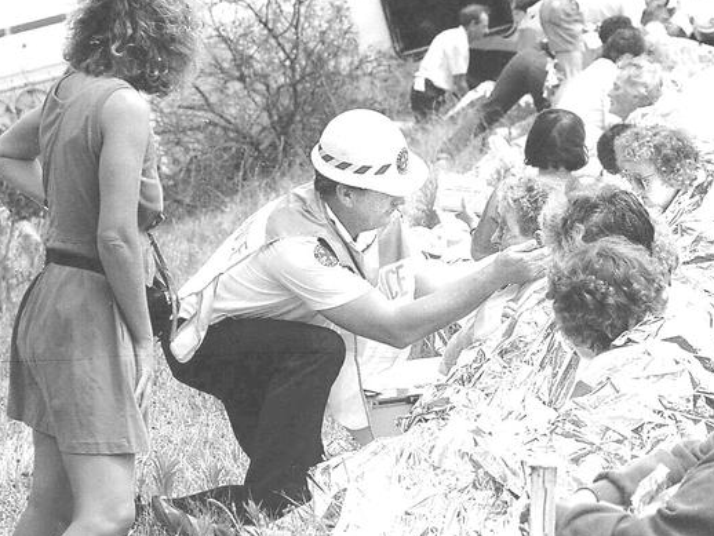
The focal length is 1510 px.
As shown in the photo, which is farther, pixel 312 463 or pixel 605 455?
pixel 312 463

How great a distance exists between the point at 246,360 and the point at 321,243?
420mm

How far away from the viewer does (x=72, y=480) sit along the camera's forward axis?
325 centimetres

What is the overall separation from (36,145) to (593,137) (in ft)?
13.4

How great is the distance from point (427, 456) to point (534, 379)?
0.40 m

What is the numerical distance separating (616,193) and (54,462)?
158 cm

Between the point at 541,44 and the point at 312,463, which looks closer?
the point at 312,463

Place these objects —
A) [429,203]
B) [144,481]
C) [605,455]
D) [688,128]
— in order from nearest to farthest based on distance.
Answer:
[605,455] → [144,481] → [688,128] → [429,203]

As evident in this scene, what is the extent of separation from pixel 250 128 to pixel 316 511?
23.3 feet

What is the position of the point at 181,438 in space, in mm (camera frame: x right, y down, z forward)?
(-604, 588, 5202)

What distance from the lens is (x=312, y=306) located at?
4054 mm

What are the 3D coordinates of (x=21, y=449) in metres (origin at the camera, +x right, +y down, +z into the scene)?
(-1.20, 0.65, 5.40)

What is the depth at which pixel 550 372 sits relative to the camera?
3806mm

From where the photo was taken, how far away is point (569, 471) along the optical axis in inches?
127

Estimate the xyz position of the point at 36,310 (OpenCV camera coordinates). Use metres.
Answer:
(-0.70, 0.09, 3.31)

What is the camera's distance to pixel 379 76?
11.2 m

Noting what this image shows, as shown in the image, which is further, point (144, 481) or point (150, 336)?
point (144, 481)

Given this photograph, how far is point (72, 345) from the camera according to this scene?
10.7 ft

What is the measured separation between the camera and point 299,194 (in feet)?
13.7

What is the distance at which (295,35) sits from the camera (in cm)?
1049

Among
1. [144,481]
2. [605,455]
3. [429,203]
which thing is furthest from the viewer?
[429,203]

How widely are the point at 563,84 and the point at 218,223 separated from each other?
7.76 feet

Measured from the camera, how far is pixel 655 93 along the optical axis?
7.13m
